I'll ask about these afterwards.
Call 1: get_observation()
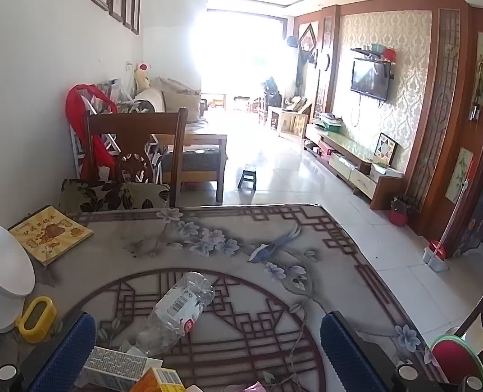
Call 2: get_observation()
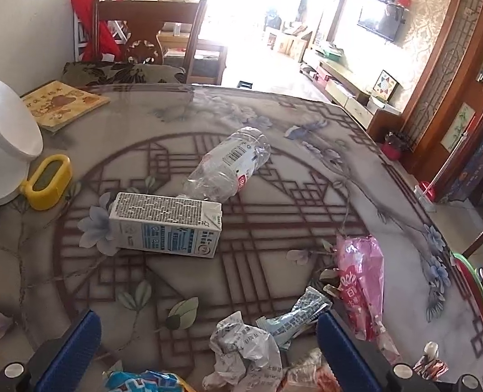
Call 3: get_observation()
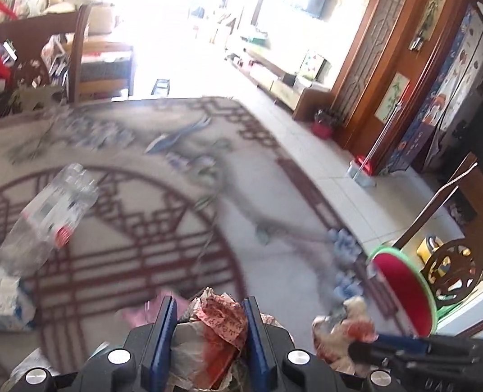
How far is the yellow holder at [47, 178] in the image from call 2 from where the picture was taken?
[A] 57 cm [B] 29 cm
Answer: [B] 29 cm
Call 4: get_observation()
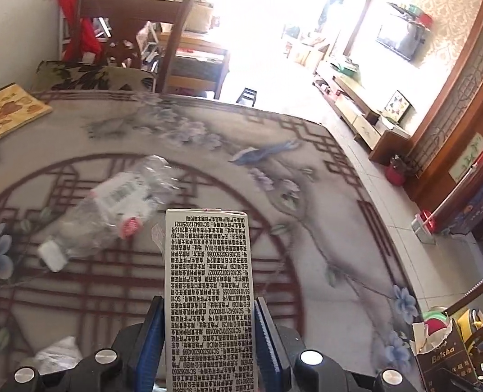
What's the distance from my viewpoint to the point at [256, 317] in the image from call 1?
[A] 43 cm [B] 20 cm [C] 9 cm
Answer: [A] 43 cm
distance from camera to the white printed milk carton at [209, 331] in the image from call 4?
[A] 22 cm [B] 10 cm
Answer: [B] 10 cm
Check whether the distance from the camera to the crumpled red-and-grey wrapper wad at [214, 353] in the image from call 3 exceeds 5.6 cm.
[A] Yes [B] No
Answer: [A] Yes
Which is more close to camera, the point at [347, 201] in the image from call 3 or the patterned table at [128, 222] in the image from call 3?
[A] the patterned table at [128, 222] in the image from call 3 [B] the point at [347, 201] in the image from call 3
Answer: [A] the patterned table at [128, 222] in the image from call 3
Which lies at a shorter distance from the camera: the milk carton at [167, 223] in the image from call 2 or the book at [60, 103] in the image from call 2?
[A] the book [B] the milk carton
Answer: [B] the milk carton
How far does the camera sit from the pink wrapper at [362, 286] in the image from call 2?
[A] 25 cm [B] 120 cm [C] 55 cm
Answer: [A] 25 cm
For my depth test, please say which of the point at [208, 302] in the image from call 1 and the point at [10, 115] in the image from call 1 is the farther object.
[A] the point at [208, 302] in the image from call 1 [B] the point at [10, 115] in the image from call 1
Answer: [B] the point at [10, 115] in the image from call 1
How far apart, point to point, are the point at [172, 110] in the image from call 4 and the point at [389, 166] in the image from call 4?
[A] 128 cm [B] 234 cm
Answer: [B] 234 cm
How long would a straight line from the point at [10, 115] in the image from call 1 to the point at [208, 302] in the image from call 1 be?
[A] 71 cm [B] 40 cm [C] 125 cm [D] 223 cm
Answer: [A] 71 cm
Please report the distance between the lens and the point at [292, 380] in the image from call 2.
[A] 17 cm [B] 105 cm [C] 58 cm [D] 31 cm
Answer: [A] 17 cm
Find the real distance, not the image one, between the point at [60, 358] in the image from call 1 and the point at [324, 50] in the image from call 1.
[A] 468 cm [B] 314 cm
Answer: [A] 468 cm
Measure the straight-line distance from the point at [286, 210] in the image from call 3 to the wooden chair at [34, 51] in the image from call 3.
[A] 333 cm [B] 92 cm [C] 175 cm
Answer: [B] 92 cm
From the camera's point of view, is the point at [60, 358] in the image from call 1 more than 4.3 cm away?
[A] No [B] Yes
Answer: [B] Yes
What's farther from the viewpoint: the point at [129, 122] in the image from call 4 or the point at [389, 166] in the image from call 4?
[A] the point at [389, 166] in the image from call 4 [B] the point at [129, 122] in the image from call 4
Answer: [A] the point at [389, 166] in the image from call 4
